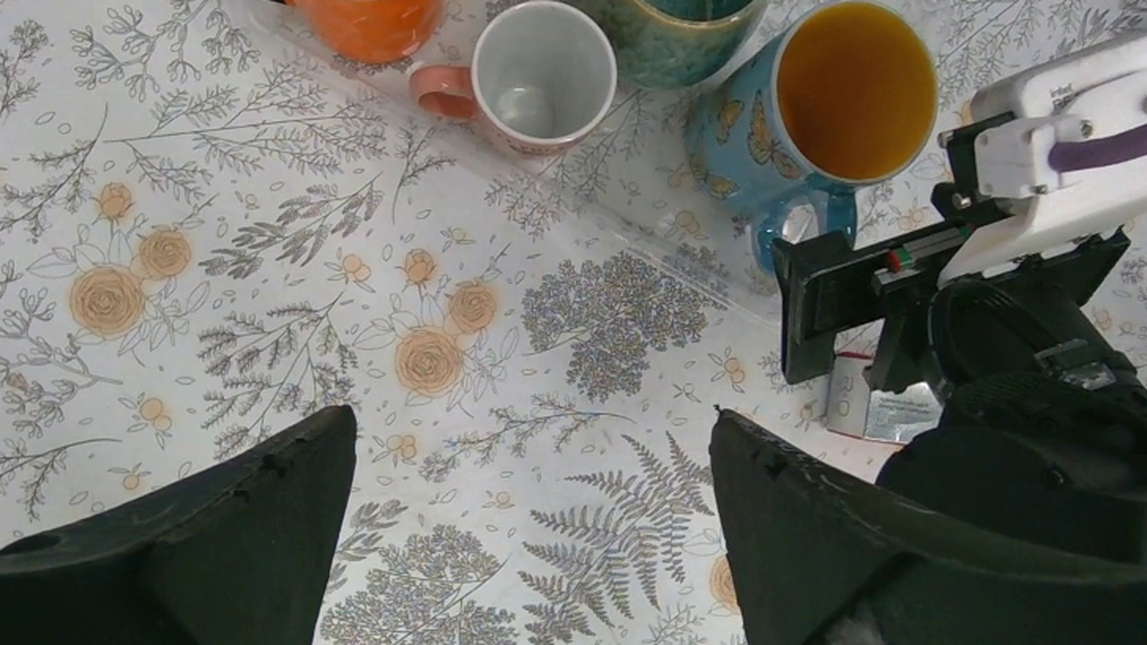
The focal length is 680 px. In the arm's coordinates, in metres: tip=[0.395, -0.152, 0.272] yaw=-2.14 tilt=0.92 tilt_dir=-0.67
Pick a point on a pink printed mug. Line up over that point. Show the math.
Pink printed mug: pixel (532, 89)
Where the gripper would land: (476, 386)
Error right in the picture ≈ 0.032 m
Error up in the picture ≈ 0.178 m
Picture right, in the arm's axes = (cos(yaw), sin(yaw)) = (cos(-2.14), sin(-2.14)) = (-0.539, -0.842)
Picture up, in the arm's axes = (-sin(yaw), cos(yaw)) = (0.842, -0.539)
Move = error right × picture right + error up × picture up = 0.032 × (-0.539, -0.842) + 0.178 × (0.842, -0.539) = (0.133, -0.123) m
New position = tip + move = (0.395, -0.152) + (0.133, -0.123) = (0.528, -0.275) m
Length of the move = √(0.133² + (-0.123)²) = 0.181 m
Lined up to begin with (within 0.02 m)? 0.181 ≥ 0.02, so no
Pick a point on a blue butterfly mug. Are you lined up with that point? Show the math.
Blue butterfly mug: pixel (816, 123)
Where the gripper would land: (476, 386)
Error right in the picture ≈ 0.191 m
Error up in the picture ≈ 0.151 m
Picture right, in the arm's axes = (cos(yaw), sin(yaw)) = (cos(-2.14), sin(-2.14)) = (-0.539, -0.842)
Picture up, in the arm's axes = (-sin(yaw), cos(yaw)) = (0.842, -0.539)
Move = error right × picture right + error up × picture up = 0.191 × (-0.539, -0.842) + 0.151 × (0.842, -0.539) = (0.024, -0.242) m
New position = tip + move = (0.395, -0.152) + (0.024, -0.242) = (0.419, -0.394) m
Length of the move = √(0.024² + (-0.242)²) = 0.243 m
Lined up (within 0.02 m)? 0.243 ≥ 0.02, so no
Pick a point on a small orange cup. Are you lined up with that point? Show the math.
Small orange cup: pixel (346, 2)
Where the gripper would land: (476, 386)
Error right in the picture ≈ -0.065 m
Error up in the picture ≈ 0.182 m
Picture right, in the arm's axes = (cos(yaw), sin(yaw)) = (cos(-2.14), sin(-2.14)) = (-0.539, -0.842)
Picture up, in the arm's axes = (-sin(yaw), cos(yaw)) = (0.842, -0.539)
Move = error right × picture right + error up × picture up = -0.065 × (-0.539, -0.842) + 0.182 × (0.842, -0.539) = (0.188, -0.043) m
New position = tip + move = (0.395, -0.152) + (0.188, -0.043) = (0.583, -0.195) m
Length of the move = √(0.188² + (-0.043)²) = 0.193 m
Lined up (within 0.02 m)? 0.193 ≥ 0.02, so no
